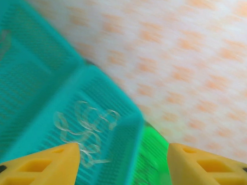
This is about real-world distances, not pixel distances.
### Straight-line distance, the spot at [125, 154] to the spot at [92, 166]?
0.099 m

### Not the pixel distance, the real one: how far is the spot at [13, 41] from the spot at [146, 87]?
0.391 m

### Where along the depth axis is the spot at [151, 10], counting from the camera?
0.339 m

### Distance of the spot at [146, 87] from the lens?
0.490 m

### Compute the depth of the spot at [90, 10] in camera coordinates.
0.374 m

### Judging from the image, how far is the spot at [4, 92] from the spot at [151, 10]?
0.381 m

